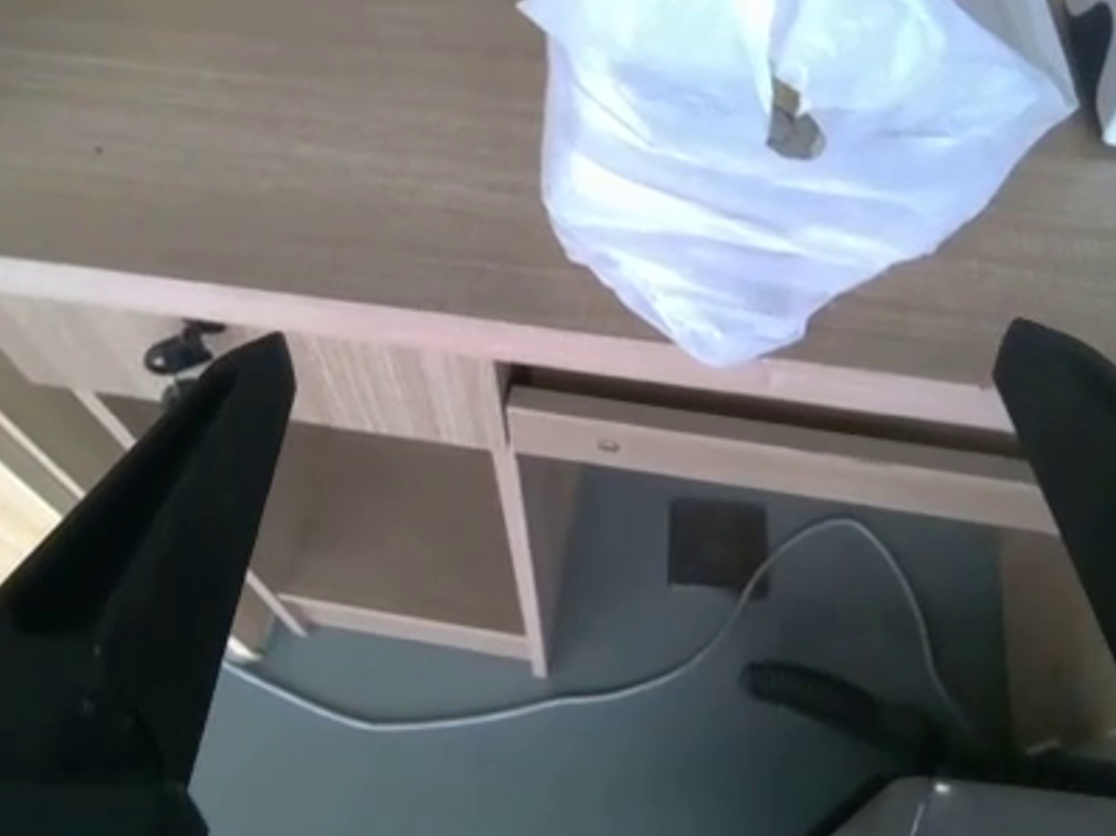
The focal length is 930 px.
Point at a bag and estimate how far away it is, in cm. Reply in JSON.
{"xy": [794, 119], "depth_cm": 28.0}
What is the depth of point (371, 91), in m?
0.442
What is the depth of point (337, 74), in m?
0.450
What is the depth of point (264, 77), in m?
0.449
